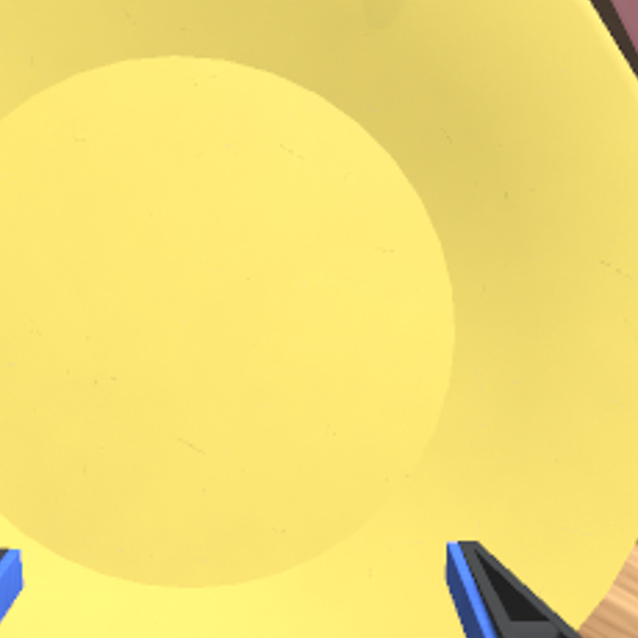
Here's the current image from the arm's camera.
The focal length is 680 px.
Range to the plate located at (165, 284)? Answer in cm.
17.5 centimetres
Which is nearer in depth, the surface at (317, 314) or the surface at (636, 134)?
the surface at (636, 134)
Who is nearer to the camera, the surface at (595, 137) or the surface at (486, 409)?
the surface at (595, 137)
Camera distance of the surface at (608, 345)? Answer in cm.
16.7 centimetres
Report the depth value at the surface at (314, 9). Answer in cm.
15.7 centimetres
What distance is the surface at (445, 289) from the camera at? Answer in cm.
17.6 centimetres
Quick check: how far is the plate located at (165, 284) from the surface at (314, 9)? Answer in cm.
7.7 centimetres
